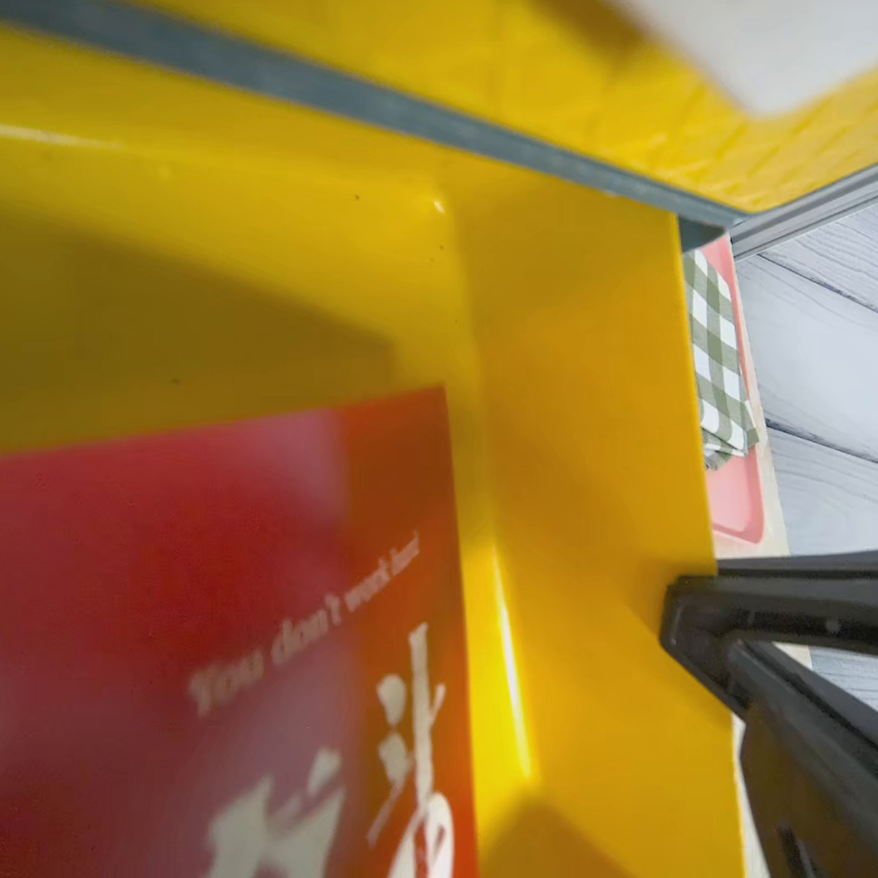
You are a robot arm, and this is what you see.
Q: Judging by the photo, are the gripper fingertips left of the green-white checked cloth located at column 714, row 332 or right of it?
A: Left.
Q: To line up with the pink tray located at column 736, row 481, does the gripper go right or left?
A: Right.
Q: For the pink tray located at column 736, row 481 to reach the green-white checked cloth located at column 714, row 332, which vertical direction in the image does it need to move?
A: Up.
